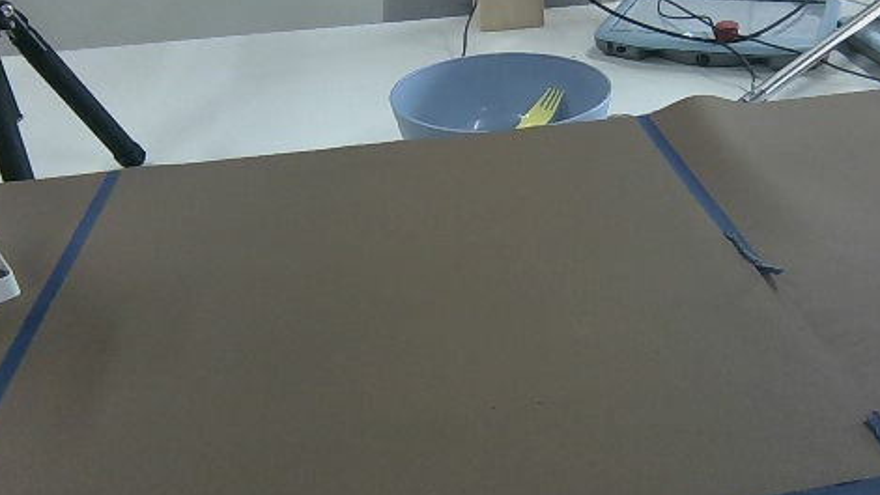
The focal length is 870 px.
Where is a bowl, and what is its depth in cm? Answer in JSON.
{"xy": [479, 94], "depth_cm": 83.8}
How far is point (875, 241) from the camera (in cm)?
51.4
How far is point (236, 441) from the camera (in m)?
0.388
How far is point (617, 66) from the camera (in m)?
1.079
